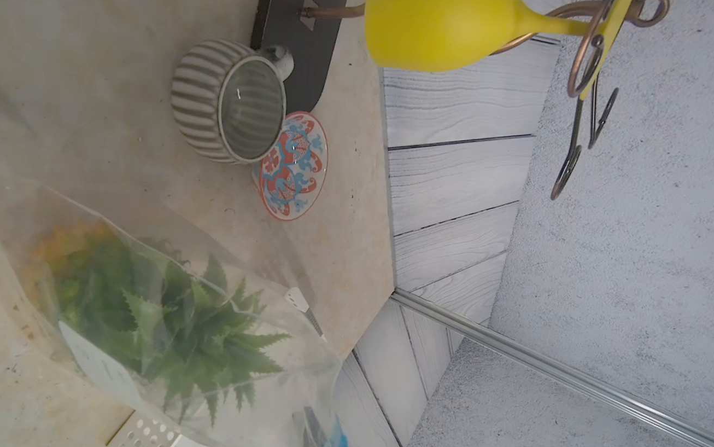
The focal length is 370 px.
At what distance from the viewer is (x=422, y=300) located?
0.999 metres

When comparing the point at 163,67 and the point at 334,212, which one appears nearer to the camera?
the point at 163,67

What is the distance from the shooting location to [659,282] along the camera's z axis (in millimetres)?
644

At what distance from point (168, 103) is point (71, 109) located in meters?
0.084

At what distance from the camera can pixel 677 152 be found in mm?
537

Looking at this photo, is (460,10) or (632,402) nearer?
(460,10)

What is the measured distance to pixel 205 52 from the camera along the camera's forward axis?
0.327 metres

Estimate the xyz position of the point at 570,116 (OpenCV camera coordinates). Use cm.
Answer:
(29.5, -13.5, 57.8)

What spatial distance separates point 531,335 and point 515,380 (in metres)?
0.106

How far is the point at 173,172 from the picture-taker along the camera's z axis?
14.62 inches

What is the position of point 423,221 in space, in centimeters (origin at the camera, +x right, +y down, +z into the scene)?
(14.3, 0.1, 84.1)

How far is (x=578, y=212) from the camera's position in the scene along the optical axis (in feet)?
2.147

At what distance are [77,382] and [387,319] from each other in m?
0.769

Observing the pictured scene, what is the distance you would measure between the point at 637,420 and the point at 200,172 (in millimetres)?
955

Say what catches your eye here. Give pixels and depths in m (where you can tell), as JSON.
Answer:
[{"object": "patterned dish", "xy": [291, 166], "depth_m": 0.465}, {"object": "striped cup", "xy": [235, 100]}]

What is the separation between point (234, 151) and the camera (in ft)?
1.131

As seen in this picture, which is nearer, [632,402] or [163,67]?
[163,67]

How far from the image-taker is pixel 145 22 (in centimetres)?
31.7
